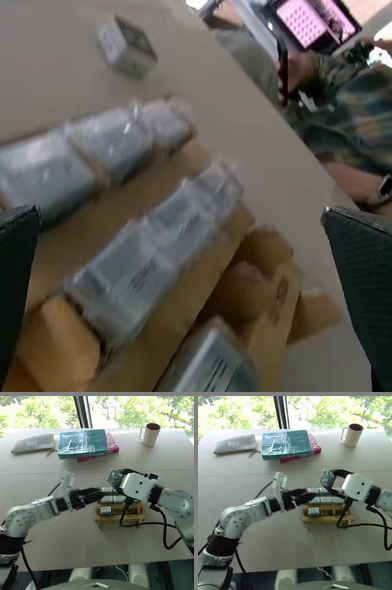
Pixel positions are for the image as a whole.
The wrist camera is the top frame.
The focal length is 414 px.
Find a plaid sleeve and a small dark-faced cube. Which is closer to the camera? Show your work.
Plaid sleeve: pixel (377, 137), depth ≈ 89.2 cm
Small dark-faced cube: pixel (126, 45), depth ≈ 33.6 cm
Depths: 33.6 < 89.2
Closer: small dark-faced cube
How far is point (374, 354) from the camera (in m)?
0.08
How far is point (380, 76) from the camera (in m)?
1.00
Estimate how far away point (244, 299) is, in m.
0.20
